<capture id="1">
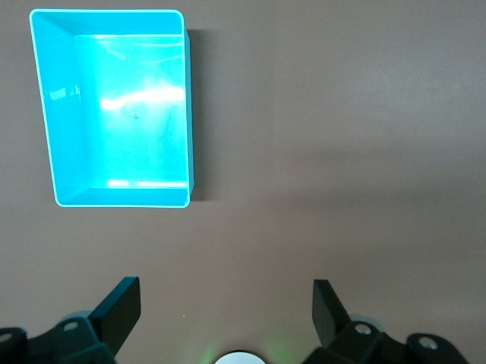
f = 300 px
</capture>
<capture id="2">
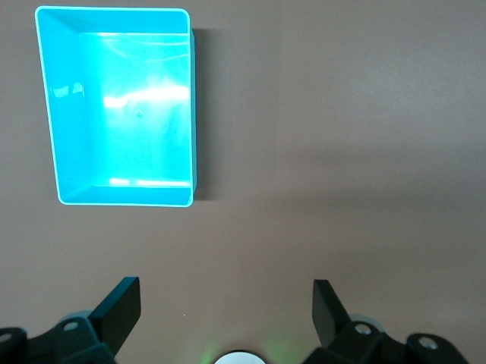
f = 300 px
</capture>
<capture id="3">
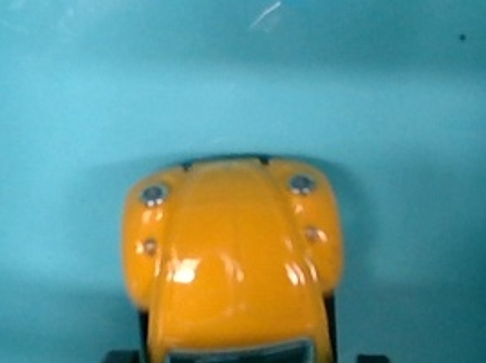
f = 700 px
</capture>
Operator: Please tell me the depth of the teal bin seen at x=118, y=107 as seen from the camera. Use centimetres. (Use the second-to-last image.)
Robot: 58.2 centimeters from the camera.
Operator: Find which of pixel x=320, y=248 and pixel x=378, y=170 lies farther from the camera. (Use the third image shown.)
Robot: I think pixel x=378, y=170.
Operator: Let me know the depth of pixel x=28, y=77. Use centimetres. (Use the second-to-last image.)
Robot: Roughly 57.0 centimeters from the viewpoint.
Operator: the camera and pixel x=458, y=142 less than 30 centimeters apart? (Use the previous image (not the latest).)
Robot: Nope
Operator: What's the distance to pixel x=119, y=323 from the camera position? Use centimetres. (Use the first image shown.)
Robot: Maybe 12.9 centimeters.
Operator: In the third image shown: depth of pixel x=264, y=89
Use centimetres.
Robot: I'd estimate 16.4 centimeters.
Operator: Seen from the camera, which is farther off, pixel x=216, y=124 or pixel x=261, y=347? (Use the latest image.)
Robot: Pixel x=216, y=124 is deeper.
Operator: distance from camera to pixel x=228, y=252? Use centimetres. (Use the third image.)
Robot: The depth is 13.9 centimeters.
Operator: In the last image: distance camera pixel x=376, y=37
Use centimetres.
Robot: Roughly 15.8 centimeters from the viewpoint.
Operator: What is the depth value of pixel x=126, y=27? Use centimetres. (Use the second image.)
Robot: Somewhere near 52.3 centimeters.
